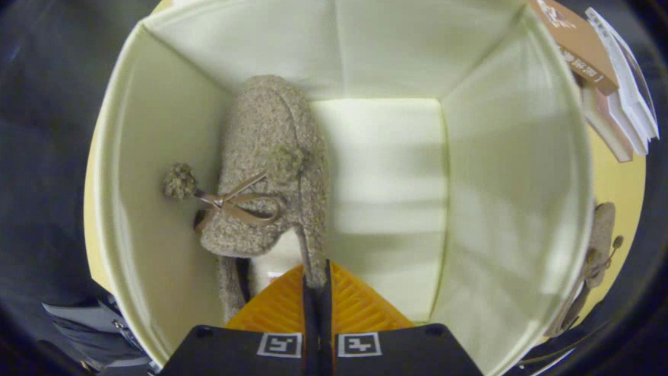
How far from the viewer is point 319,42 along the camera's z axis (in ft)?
0.42

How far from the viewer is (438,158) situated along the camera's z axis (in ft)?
0.73

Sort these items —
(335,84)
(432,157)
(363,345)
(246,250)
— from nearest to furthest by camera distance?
(363,345)
(246,250)
(335,84)
(432,157)

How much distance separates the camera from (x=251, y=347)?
5.9 cm

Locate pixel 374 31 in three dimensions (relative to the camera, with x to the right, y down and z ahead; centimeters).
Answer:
(2.5, -10.2, 11.5)

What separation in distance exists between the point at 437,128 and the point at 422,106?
0.090ft

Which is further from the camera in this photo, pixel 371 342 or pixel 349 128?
pixel 349 128

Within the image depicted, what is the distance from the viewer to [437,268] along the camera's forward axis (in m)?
0.22

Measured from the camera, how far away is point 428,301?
22.0 centimetres

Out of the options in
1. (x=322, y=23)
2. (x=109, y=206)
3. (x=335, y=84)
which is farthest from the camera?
(x=335, y=84)

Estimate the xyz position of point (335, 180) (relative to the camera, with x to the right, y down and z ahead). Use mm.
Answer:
(1, -7, 226)

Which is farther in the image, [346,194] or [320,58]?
[346,194]

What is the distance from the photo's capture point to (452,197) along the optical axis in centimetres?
21.4

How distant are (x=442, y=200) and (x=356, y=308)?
0.17 meters

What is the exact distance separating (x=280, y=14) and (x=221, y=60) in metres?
0.07

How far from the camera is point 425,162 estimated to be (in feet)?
0.73

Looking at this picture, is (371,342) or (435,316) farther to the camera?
(435,316)

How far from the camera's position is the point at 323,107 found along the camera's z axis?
0.23 m

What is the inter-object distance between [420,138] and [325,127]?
0.09 meters

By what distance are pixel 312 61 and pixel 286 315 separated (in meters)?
0.17

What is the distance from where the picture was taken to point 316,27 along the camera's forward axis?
11.1 centimetres

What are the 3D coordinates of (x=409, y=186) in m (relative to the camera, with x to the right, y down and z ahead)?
(0.070, -0.001, 0.224)

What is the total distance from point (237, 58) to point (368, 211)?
7.08 inches
